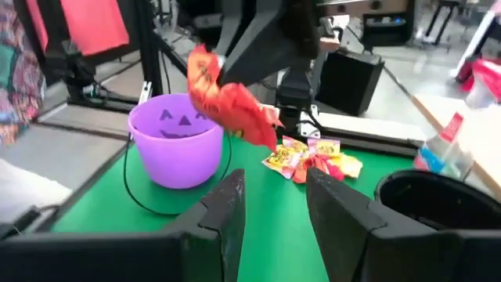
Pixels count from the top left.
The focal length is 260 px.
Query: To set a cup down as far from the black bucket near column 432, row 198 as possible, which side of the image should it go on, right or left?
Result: left
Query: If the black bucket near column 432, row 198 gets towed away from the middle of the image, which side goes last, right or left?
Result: left
